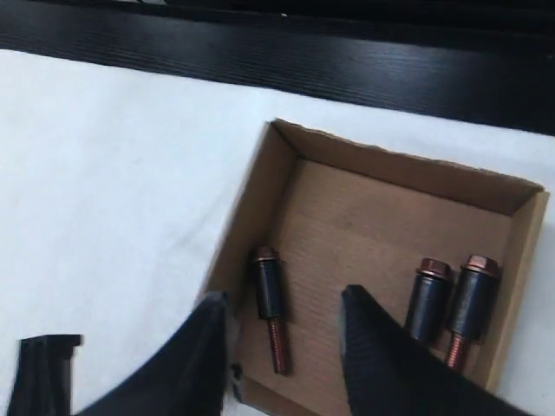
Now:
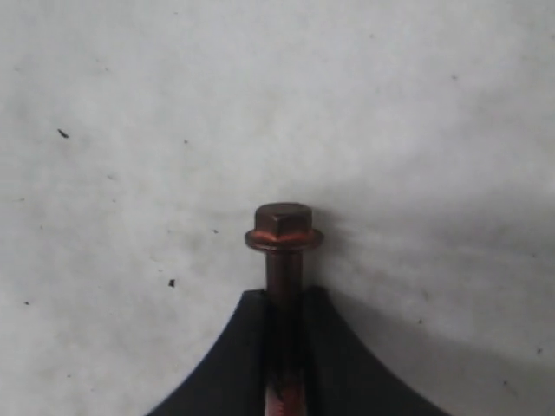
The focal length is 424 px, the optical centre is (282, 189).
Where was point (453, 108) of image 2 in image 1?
out of view
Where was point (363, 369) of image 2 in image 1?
on the gripper
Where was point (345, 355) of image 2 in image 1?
on the gripper
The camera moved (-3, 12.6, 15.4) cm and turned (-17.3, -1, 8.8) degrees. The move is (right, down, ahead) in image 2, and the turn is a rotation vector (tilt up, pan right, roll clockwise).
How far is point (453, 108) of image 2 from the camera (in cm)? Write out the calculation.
Same point in image 1: out of view, so can't triangulate
Depth by eye ≈ 10.7 cm
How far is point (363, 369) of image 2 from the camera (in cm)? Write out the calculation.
Same point in image 1: it moves with the camera, so can't triangulate
Depth by eye ≈ 7.4 cm
